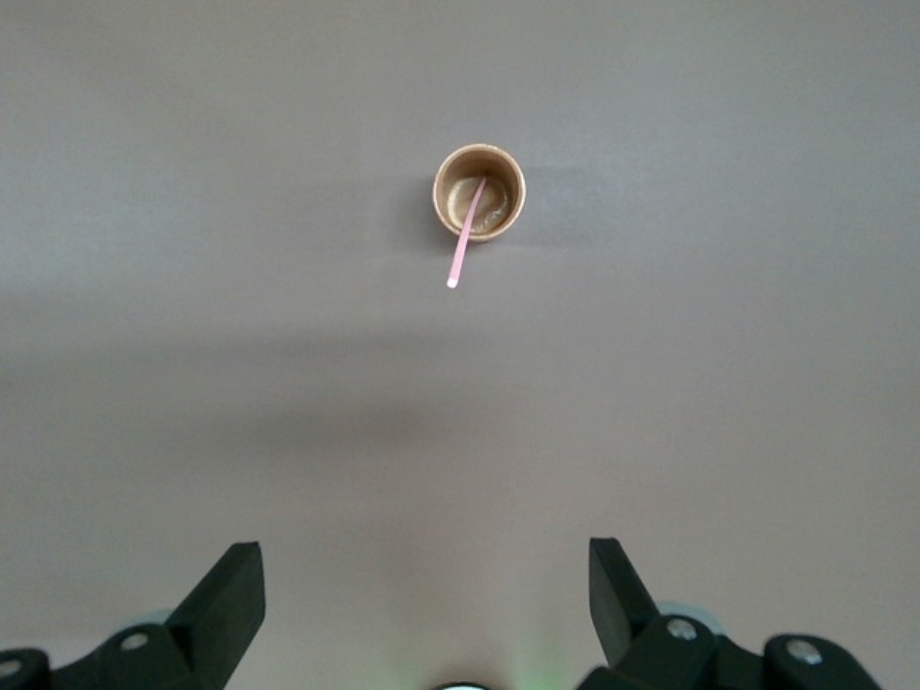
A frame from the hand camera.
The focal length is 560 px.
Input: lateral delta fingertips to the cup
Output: 2.8 cm right
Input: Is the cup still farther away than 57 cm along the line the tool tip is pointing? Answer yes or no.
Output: no
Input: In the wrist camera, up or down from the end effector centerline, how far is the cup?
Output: 19.0 cm up
